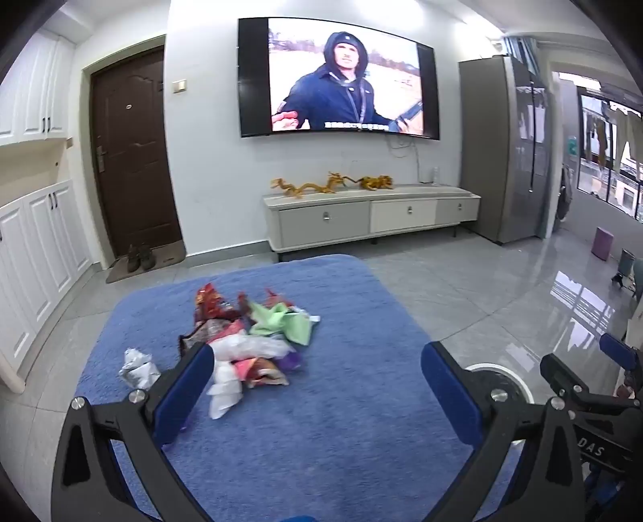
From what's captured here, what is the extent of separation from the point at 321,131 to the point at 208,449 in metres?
1.63

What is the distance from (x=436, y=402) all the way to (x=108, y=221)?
2.64 metres

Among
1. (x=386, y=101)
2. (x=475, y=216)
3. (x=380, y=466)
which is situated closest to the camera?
(x=380, y=466)

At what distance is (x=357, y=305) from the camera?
0.42 meters

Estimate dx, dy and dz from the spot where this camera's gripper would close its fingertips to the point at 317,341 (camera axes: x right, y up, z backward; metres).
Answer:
(-0.001, -0.068, -0.216)

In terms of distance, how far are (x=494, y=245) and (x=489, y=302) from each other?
98.8cm

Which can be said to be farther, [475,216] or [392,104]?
[475,216]

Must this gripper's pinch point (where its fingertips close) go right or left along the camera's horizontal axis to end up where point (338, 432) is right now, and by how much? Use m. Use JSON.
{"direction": "right", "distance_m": 0.022}

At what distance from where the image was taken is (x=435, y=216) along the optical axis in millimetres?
1744

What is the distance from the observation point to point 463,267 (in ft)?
4.83

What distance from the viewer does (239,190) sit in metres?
1.49

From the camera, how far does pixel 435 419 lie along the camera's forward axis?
0.22 meters

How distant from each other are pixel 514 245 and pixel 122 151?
3702 millimetres

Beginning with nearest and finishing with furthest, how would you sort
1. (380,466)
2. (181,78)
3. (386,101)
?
(380,466), (181,78), (386,101)

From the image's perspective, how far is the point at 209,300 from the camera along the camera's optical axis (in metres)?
0.35

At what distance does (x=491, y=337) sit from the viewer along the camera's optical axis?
901mm

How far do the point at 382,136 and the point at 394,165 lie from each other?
0.26 meters

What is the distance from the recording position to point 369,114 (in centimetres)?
143.1

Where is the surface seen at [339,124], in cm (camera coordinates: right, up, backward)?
(14.4, 95.7, -141.2)

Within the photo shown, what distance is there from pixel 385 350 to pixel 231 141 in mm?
1492

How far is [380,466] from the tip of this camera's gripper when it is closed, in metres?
0.18

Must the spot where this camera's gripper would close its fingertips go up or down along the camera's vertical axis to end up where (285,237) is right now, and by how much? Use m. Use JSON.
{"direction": "up", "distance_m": 0.228}

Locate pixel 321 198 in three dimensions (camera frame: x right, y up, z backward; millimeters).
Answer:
(23, 420, -1413)

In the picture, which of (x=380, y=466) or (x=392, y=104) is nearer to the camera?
(x=380, y=466)

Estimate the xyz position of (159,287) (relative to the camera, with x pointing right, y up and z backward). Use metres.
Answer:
(-0.368, -0.039, -0.489)

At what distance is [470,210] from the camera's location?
184.4 cm

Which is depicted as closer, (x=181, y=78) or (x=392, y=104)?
(x=181, y=78)
